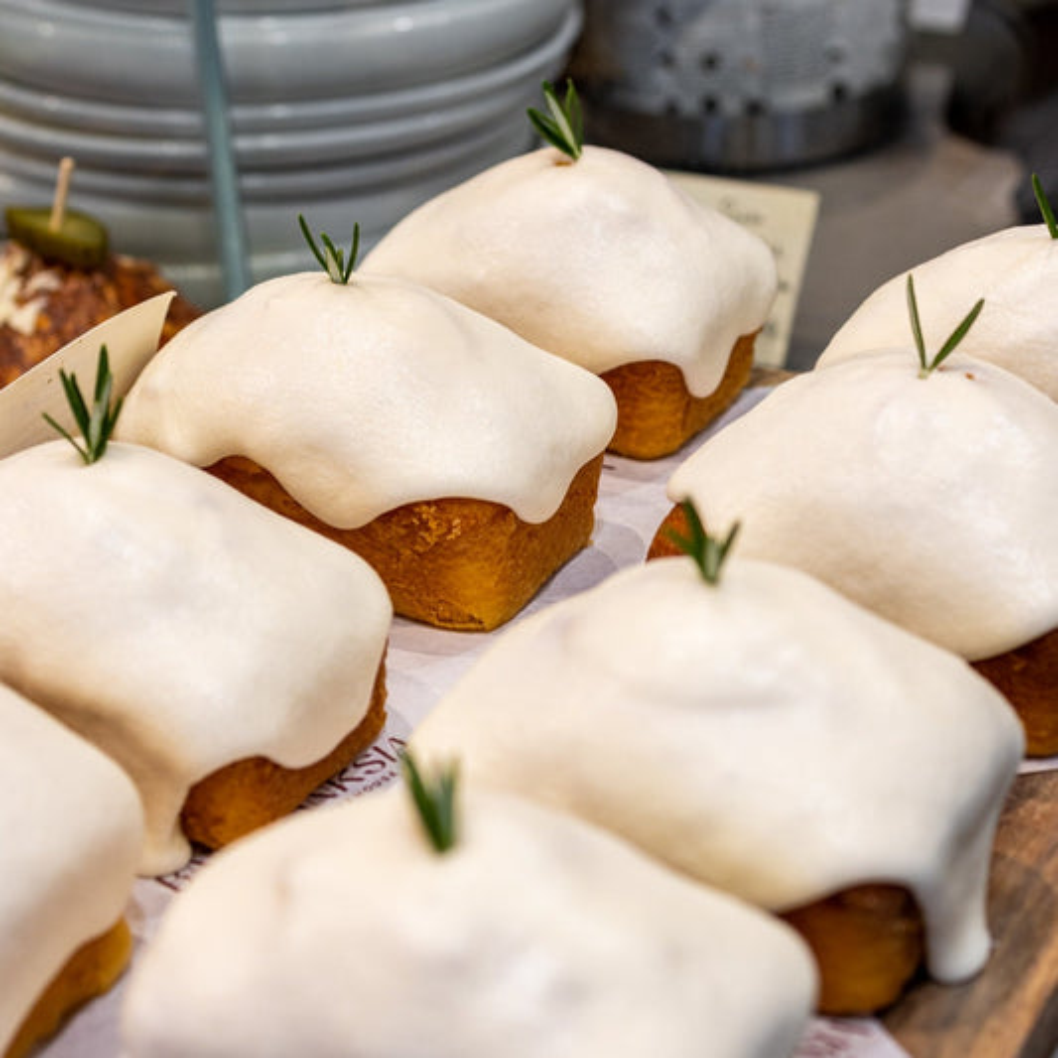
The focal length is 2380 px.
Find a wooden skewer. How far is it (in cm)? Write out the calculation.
Position in the image: (60, 195)
Endpoints: (52, 231), (68, 157)
Size in pixels = sqrt((68 - 52)^2 + (231 - 157)^2) = 76 px
Physical size ≈ 2.1 cm
Depth = focal length * physical size / size in pixels = 2380 * 2.1 / 76 = 65.8 cm
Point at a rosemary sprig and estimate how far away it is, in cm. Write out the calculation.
Position in the image: (94, 417)
Endpoints: (86, 463), (100, 346)
Size in pixels = sqrt((100 - 86)^2 + (463 - 346)^2) = 118 px
Physical size ≈ 2.4 cm
Depth = focal length * physical size / size in pixels = 2380 * 2.4 / 118 = 48.4 cm
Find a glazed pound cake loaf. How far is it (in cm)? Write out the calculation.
Position in the image: (757, 759)
Endpoints: (495, 646), (989, 854)
Size in pixels = sqrt((989 - 495)^2 + (854 - 646)^2) = 536 px
Physical size ≈ 9.7 cm
Depth = focal length * physical size / size in pixels = 2380 * 9.7 / 536 = 43.1 cm
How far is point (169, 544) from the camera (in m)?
0.479
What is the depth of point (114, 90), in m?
0.675
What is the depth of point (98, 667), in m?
0.471
